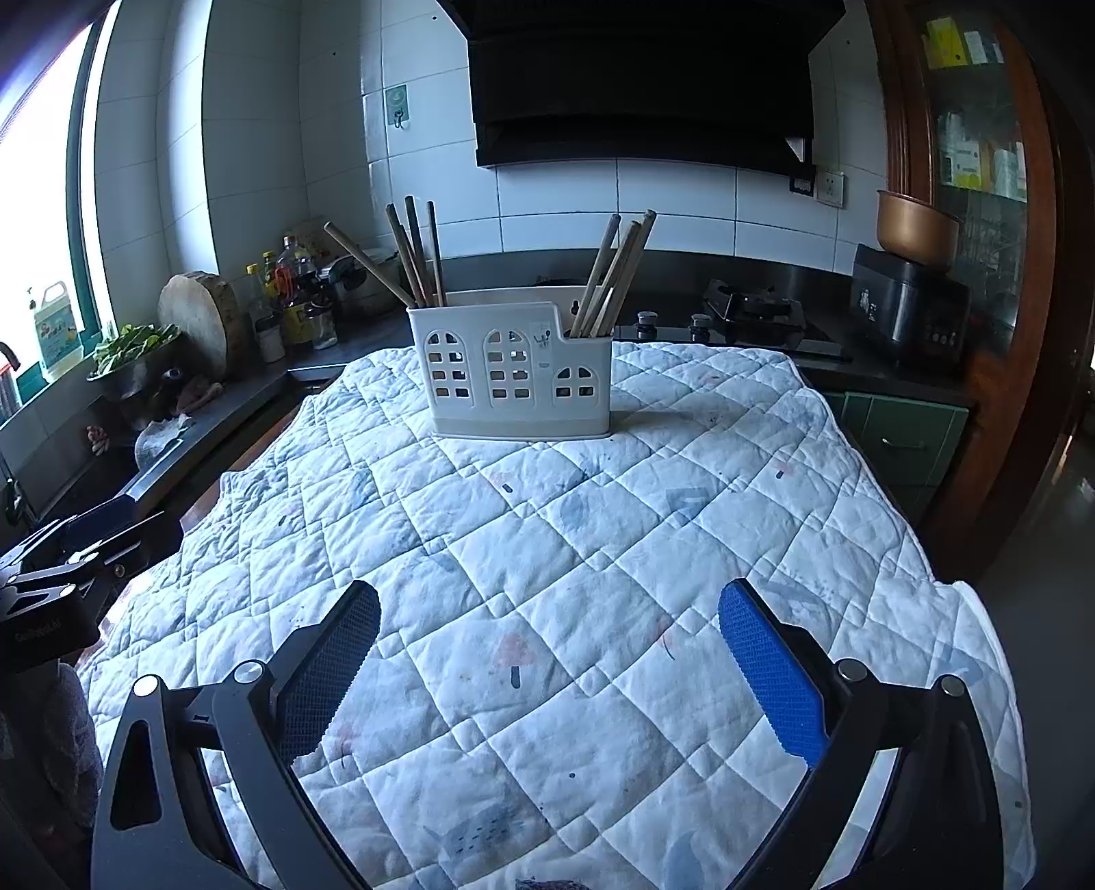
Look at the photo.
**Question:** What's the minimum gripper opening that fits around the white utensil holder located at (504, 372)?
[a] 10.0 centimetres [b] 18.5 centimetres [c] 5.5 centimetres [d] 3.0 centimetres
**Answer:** [b] 18.5 centimetres

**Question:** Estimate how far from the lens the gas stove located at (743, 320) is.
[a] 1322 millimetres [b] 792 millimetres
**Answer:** [b] 792 millimetres

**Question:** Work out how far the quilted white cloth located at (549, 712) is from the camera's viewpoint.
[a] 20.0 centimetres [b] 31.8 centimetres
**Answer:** [a] 20.0 centimetres

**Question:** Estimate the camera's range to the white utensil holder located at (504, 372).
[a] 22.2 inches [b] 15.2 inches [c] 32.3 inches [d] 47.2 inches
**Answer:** [b] 15.2 inches

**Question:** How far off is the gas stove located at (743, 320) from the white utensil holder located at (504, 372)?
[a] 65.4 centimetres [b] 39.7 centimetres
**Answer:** [a] 65.4 centimetres

